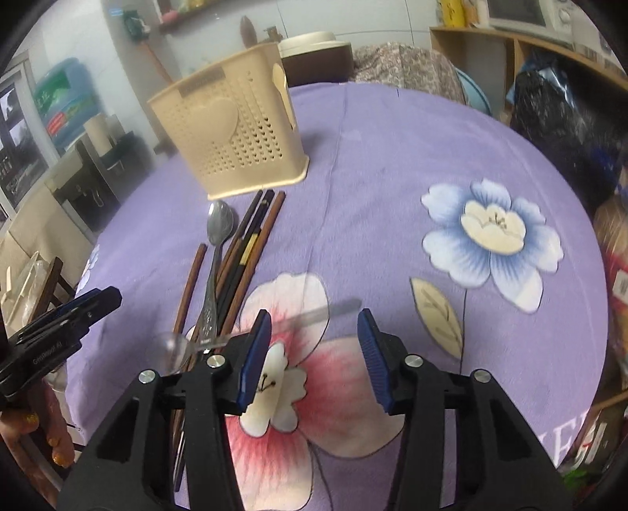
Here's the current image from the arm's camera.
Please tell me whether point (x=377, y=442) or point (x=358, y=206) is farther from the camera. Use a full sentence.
Measured from the camera, the farther of point (x=377, y=442) and point (x=358, y=206) is point (x=358, y=206).
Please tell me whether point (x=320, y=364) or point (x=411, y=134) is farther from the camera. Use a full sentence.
Measured from the camera, the farther of point (x=320, y=364) and point (x=411, y=134) is point (x=411, y=134).
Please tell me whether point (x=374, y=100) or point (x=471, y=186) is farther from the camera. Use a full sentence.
Measured from the camera, the farther of point (x=374, y=100) and point (x=471, y=186) is point (x=374, y=100).
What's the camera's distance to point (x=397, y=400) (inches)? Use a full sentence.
From the look of it, point (x=397, y=400) is 2.5 inches from the camera.
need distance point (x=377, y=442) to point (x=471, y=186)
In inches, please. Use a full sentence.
The vector from point (x=377, y=442) to point (x=471, y=186) has a length of 8.9 inches.
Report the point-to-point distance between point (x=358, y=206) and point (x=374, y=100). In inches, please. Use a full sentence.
A straight line from point (x=358, y=206) to point (x=374, y=100) would be 12.3 inches long.
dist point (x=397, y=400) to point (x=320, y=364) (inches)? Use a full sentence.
The 3D distance between point (x=397, y=400) and point (x=320, y=364) comes to 3.0 inches.
